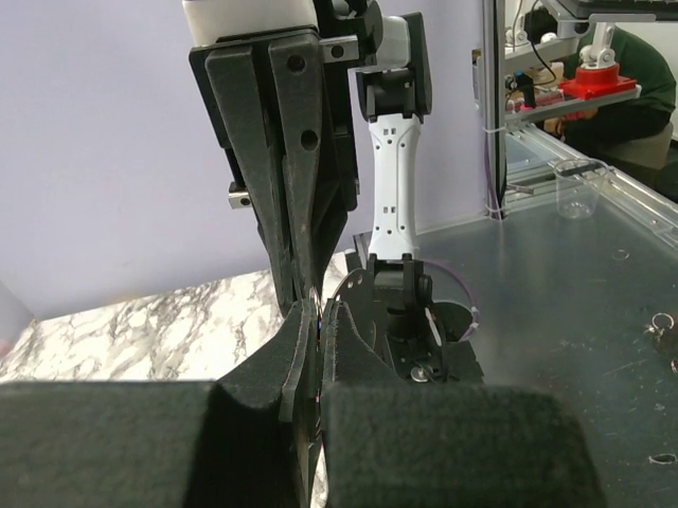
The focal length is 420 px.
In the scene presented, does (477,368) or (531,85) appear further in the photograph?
(531,85)

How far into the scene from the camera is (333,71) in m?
0.206

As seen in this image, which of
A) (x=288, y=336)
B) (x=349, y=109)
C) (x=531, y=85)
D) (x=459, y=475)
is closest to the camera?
(x=459, y=475)

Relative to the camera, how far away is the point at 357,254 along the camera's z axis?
858 mm

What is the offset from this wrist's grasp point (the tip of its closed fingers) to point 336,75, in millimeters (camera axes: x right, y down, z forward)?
(4, -111, 58)

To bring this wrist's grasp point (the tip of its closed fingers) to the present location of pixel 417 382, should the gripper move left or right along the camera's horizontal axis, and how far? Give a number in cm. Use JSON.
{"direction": "right", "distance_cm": 10.9}

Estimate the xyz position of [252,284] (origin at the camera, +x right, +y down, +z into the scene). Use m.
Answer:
(-0.183, 0.051, 0.845)

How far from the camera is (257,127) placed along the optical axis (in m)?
0.191

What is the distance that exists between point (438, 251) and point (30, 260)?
834 mm

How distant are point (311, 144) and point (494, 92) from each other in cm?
63.5

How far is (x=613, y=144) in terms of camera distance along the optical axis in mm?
1798

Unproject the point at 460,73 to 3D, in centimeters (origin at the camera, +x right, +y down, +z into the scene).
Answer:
(20.5, -32.4, 71.9)

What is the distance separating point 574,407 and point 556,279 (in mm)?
242

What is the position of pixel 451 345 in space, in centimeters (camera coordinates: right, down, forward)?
(16.0, 12.7, 60.8)

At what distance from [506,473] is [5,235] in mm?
1042

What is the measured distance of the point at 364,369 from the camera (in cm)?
8.5

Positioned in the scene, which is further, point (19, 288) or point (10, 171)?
point (19, 288)

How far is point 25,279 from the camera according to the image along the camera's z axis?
0.874 metres

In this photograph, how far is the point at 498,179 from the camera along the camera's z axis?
2.669 feet

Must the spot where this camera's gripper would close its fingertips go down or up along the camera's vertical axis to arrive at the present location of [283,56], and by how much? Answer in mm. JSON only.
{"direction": "up", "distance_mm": 106}

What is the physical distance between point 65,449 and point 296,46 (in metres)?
0.179

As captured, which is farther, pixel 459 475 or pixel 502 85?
pixel 502 85

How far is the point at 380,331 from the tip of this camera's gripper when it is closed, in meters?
0.501

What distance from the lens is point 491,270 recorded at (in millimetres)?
724

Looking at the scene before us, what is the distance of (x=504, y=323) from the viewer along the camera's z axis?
2.037ft

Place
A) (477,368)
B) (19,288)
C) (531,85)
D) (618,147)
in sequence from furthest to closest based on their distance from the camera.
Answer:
(618,147)
(531,85)
(19,288)
(477,368)

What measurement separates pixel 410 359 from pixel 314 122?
471mm
